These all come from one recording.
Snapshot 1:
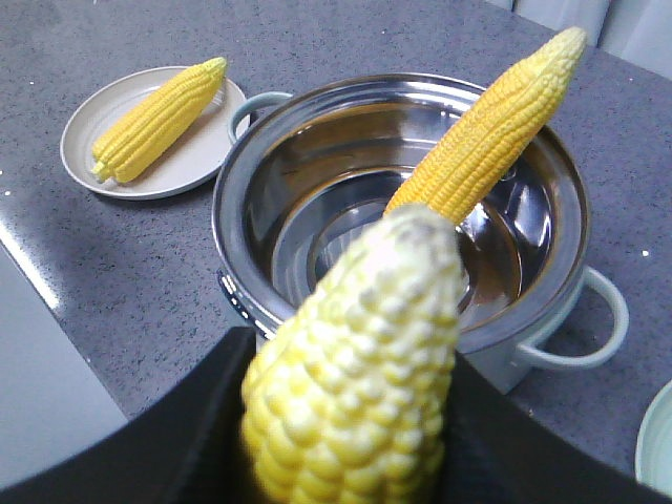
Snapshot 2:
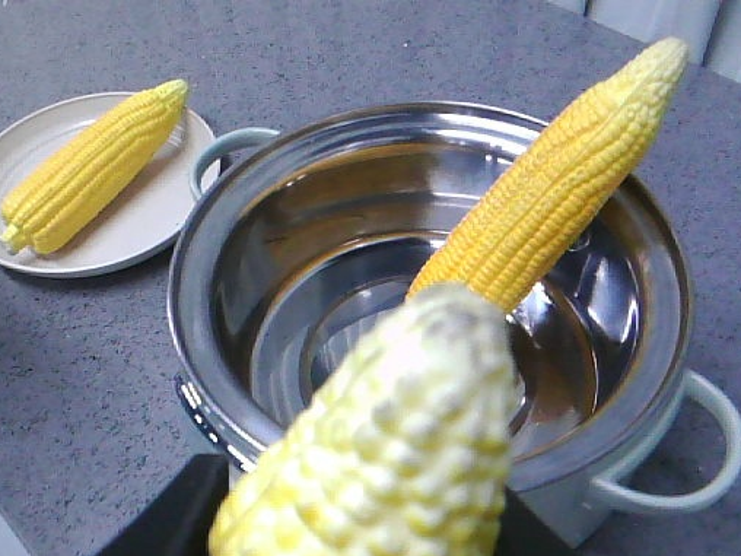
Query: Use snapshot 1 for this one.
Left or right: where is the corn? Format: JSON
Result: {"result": "left"}
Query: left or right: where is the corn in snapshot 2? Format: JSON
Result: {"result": "left"}
